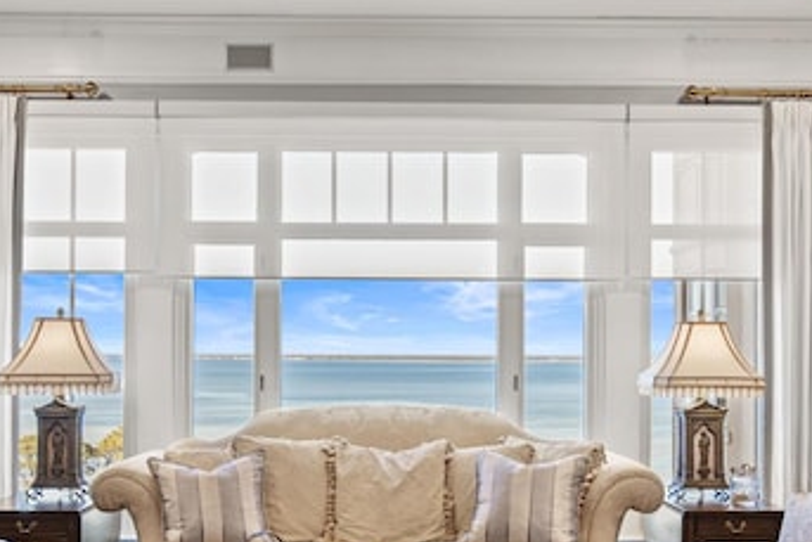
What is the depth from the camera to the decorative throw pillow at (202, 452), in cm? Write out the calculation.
Opposite edges: (162, 454), (234, 454)
Real size across the view ≈ 28.9 cm
Size in pixels = 234 - 162 = 72 px
Focal length ≈ 1000 px
Depth = focal length * real size / size in pixels = 1000 * 28.9 / 72 = 401.4 cm
